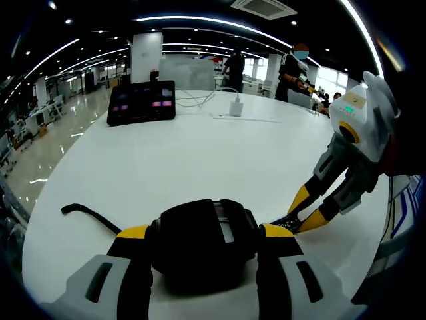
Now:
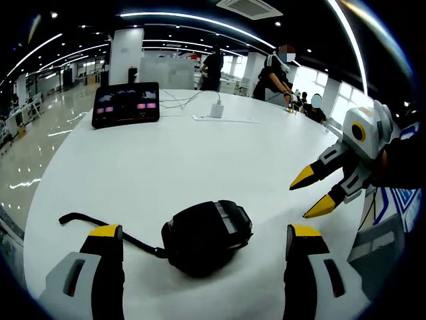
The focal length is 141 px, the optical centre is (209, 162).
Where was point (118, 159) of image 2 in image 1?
[128, 154]
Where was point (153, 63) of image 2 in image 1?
[173, 66]
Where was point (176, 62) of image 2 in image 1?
[196, 64]
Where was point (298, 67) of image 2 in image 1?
[319, 67]
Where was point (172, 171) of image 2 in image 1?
[183, 168]
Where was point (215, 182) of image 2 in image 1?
[229, 181]
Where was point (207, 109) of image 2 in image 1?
[225, 108]
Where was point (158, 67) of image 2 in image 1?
[178, 69]
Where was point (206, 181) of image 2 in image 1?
[219, 180]
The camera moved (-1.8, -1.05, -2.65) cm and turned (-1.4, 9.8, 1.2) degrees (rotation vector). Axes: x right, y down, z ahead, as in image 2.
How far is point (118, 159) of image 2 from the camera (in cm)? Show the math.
Same point in image 1: (128, 154)
Lens distortion: too large to triangulate
Estimated depth ≈ 25.5 cm
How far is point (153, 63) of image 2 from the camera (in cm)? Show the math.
Same point in image 1: (173, 66)
Lens distortion: too large to triangulate
Estimated depth ≈ 81.2 cm
